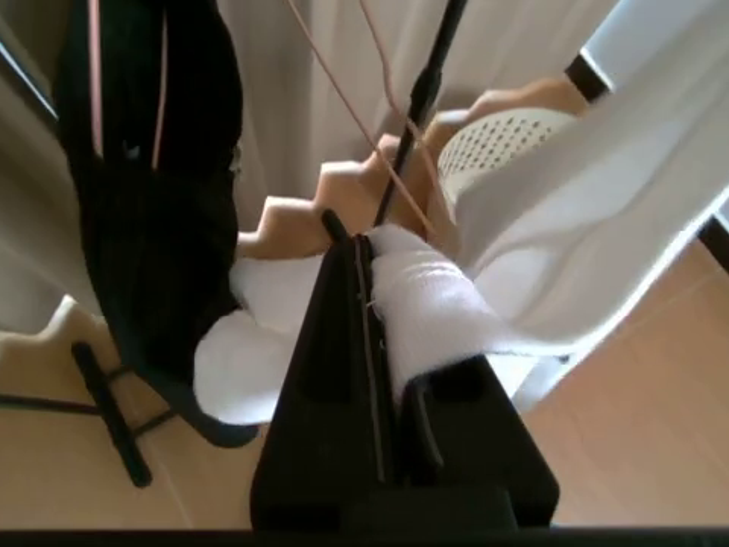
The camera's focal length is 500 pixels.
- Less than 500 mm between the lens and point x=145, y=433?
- No
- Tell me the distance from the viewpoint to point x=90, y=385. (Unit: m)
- 1.186 m
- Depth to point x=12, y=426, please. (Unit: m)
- 1.176 m
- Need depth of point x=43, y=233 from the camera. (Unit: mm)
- 881 mm
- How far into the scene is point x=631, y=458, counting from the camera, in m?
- 1.304 m
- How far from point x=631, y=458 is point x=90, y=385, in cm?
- 138.3 cm
